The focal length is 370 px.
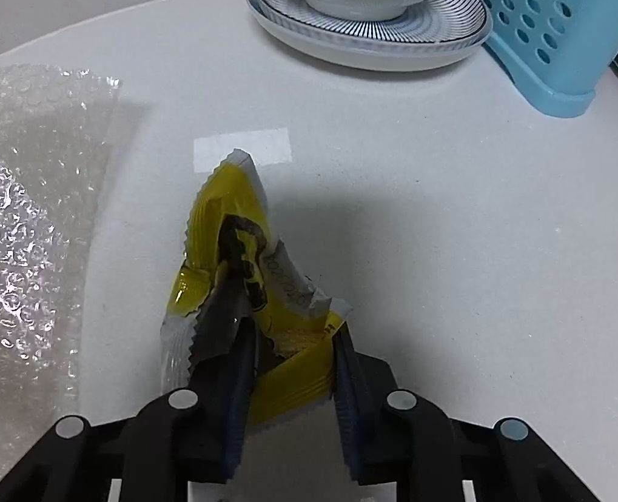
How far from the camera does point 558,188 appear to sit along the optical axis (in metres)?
0.205

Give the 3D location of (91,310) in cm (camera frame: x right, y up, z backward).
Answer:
(-11.1, -3.1, -16.7)

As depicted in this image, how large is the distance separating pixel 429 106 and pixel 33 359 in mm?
286

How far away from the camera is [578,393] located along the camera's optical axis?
15.2 centimetres

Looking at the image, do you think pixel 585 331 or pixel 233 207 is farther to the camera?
pixel 585 331

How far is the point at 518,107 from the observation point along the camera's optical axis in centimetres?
23.5

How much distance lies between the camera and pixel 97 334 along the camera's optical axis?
16.2 cm

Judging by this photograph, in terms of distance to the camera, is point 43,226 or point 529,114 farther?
point 529,114

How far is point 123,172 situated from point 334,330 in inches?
6.64

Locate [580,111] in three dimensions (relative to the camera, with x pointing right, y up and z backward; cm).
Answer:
(22.5, 11.2, -23.2)

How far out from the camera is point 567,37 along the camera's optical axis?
0.177 metres

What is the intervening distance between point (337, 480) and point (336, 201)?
13.7cm

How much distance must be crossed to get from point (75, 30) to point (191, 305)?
14.59 inches

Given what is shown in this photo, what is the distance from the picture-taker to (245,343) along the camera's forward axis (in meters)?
0.098

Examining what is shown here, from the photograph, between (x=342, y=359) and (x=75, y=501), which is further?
(x=342, y=359)

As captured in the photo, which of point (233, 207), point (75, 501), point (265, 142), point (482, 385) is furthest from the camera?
point (265, 142)

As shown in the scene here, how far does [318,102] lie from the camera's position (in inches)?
8.93

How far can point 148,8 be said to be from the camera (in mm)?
288

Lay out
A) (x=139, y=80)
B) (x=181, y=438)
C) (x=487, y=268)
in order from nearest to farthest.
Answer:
1. (x=181, y=438)
2. (x=487, y=268)
3. (x=139, y=80)

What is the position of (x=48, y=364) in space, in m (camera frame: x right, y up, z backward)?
(-0.134, -0.060, -0.153)

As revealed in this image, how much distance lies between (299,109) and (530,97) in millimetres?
180

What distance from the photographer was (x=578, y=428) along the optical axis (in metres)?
0.144

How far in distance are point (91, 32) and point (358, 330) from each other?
363mm
